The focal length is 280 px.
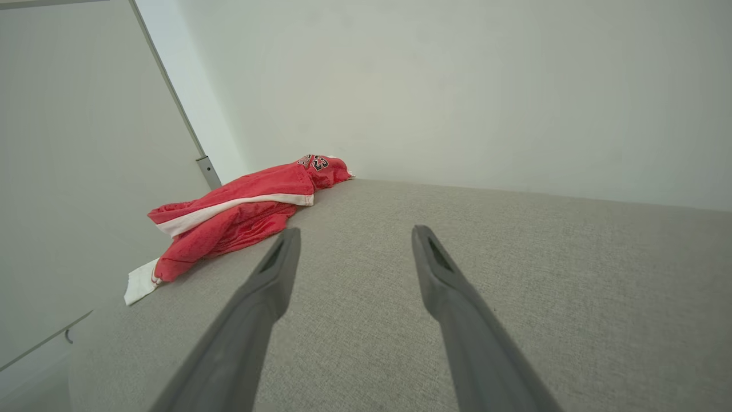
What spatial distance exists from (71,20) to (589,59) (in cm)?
117.0

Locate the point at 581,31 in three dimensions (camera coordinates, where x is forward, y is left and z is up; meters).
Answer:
(0.364, -0.293, 0.235)

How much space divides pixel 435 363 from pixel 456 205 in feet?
0.715

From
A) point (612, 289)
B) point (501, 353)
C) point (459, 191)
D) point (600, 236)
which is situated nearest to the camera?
point (501, 353)

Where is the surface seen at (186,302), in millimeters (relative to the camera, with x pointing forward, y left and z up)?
(315, 202, -111)

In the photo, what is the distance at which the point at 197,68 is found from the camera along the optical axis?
36.60 inches

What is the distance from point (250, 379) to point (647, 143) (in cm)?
53.7

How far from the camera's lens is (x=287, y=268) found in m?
0.091

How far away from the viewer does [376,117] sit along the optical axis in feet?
2.074

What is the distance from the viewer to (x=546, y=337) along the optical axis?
0.183 metres

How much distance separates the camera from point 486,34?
43.4 cm

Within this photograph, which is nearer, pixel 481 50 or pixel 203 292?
pixel 203 292

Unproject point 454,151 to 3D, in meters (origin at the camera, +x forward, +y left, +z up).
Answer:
(0.556, -0.178, 0.105)

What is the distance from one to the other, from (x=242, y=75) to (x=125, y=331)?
78.4 centimetres

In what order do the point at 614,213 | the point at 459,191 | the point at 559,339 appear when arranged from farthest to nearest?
the point at 459,191
the point at 614,213
the point at 559,339

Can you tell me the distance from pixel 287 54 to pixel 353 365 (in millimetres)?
738

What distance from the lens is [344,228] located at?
0.362 metres

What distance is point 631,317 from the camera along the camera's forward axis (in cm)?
18.0

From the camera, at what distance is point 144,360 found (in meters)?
0.263

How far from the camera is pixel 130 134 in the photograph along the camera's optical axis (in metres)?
0.830

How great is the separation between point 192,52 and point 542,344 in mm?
1165

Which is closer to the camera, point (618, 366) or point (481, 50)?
point (618, 366)
